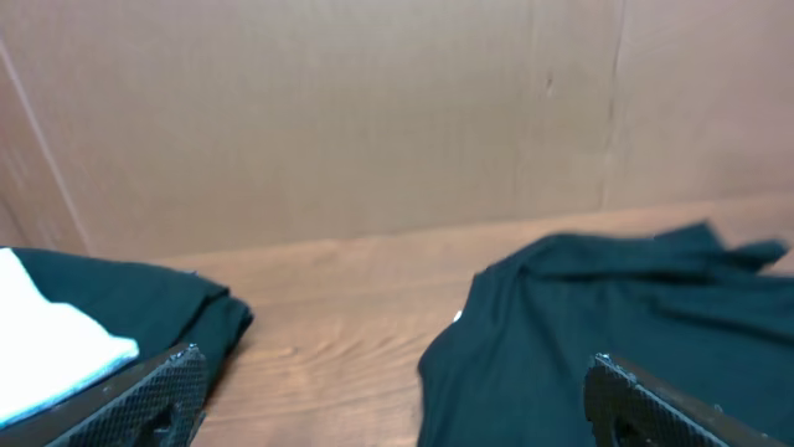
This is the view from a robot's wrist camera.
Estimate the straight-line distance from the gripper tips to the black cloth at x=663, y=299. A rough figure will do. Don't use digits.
forty-two centimetres

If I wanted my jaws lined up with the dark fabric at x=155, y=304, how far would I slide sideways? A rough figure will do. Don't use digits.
twenty-two centimetres to the left

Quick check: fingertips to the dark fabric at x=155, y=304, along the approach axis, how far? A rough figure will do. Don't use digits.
twenty-two centimetres

